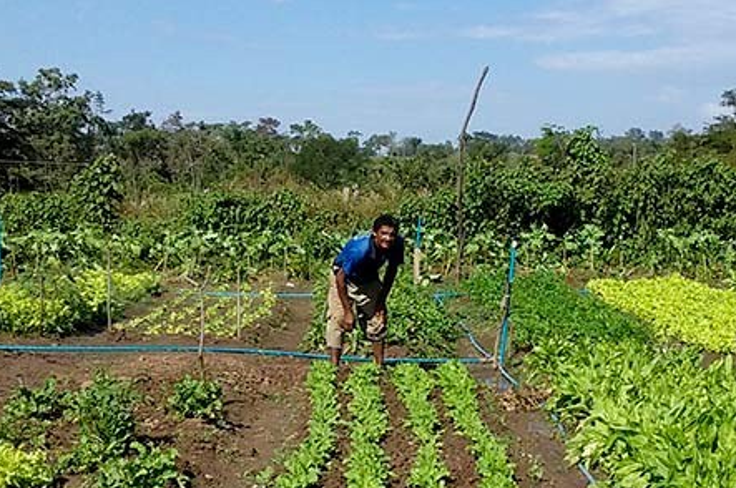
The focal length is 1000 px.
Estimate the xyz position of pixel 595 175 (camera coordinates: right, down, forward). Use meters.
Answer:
(4.51, -1.36, 19.78)

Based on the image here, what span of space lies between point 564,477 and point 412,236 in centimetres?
1293

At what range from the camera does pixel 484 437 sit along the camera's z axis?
729cm

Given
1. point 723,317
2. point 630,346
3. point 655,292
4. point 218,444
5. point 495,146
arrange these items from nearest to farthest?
1. point 218,444
2. point 630,346
3. point 723,317
4. point 655,292
5. point 495,146

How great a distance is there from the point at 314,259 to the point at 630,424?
12.3 m

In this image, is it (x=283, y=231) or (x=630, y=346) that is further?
(x=283, y=231)

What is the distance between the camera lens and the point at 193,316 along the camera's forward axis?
13418 mm

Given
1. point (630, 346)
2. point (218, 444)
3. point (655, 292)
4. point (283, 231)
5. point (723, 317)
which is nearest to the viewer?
point (218, 444)

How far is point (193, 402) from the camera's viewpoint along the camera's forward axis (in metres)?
7.82

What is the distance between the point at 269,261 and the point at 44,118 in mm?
20537

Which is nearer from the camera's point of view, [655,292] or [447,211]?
[655,292]

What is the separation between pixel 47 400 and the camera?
7483mm

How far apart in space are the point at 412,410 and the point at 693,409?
2.38 meters

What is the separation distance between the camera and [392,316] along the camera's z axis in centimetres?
1163

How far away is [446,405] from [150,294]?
8036 mm

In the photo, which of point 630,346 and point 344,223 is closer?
point 630,346

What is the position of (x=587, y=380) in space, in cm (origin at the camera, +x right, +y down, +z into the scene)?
(173, 108, 781)

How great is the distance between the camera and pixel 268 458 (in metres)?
7.26

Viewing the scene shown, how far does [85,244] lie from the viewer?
16.6m

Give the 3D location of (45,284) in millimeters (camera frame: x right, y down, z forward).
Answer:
(-4327, 552, 13488)

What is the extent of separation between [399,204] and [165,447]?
14804 millimetres

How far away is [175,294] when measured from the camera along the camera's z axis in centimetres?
1575

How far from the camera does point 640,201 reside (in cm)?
1926
